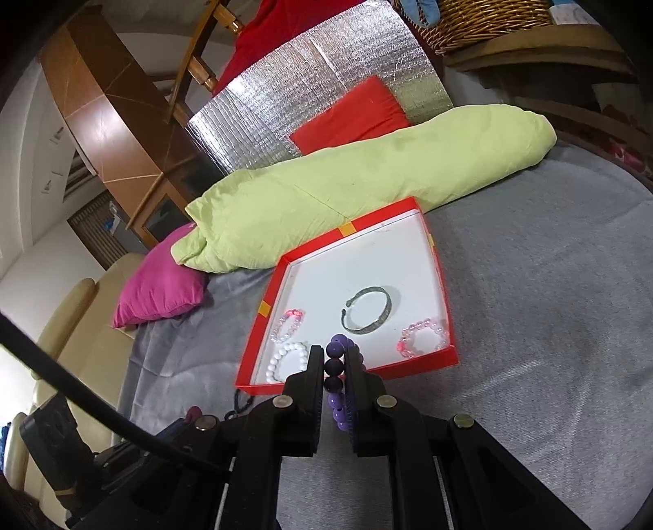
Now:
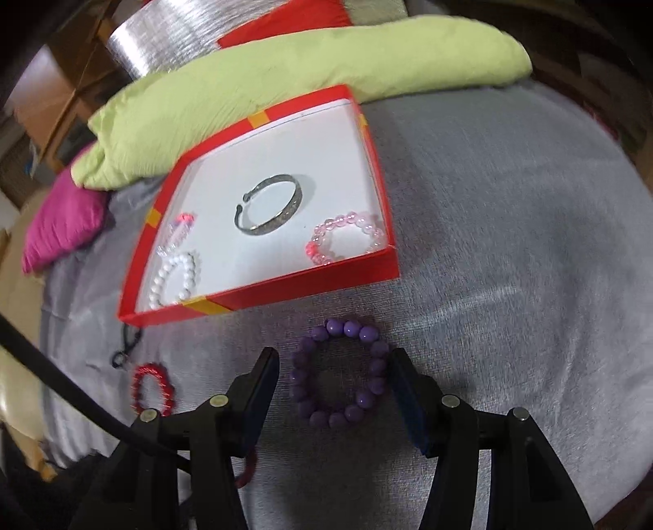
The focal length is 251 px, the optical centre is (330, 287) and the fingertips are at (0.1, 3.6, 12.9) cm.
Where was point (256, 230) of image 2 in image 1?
[360, 331]
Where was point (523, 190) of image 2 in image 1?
[553, 276]
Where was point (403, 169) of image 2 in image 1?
[463, 278]
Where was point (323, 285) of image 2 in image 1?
[408, 371]
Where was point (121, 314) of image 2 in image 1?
[238, 384]
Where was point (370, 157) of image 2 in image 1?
[438, 272]
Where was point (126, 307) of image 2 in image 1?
[243, 378]
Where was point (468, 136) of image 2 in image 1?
[511, 236]
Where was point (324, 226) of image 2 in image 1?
[409, 330]
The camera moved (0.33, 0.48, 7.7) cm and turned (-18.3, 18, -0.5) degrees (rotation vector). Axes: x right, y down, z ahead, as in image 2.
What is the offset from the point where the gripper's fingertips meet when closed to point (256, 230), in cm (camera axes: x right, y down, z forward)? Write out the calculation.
Match in image 1: (360, 331)
Lens distortion: too large to triangulate
Depth by eye: about 18.3 cm
Right of the camera: about -5.7 cm
Down from the camera: about -4.4 cm
Offset = (right, down, depth) - fingertips = (-5.7, -4.4, 18.3) - (0.1, 3.6, 12.9) = (-5.8, -8.0, 5.4) cm
Between the fingers? no
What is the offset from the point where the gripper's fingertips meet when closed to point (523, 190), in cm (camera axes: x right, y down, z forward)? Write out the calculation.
Match in image 1: (553, 276)
Lens distortion: too large to triangulate
Depth by eye: about 14.0 cm
Right of the camera: about 14.8 cm
Down from the camera: about -7.5 cm
Offset = (right, down, depth) - fingertips = (14.8, -7.5, 14.0) - (0.1, 3.6, 12.9) = (14.7, -11.1, 1.1) cm
Between the fingers? no
